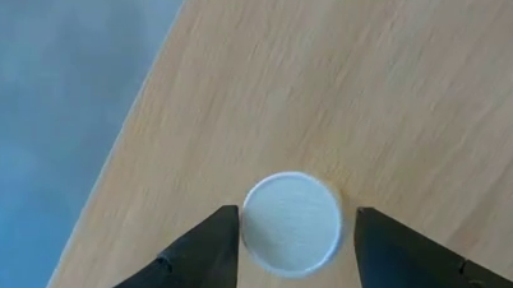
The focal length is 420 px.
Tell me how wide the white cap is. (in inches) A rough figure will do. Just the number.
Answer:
1
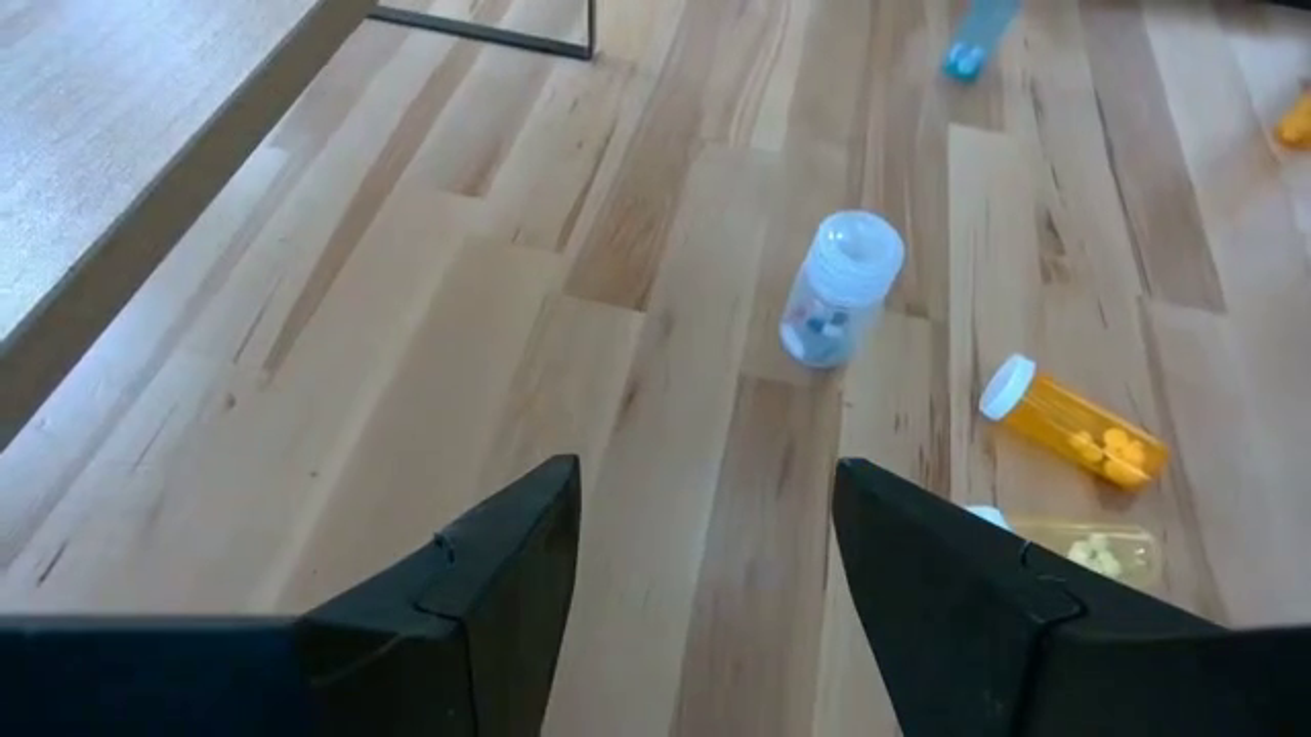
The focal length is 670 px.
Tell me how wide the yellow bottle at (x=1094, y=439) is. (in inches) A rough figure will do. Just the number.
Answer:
1
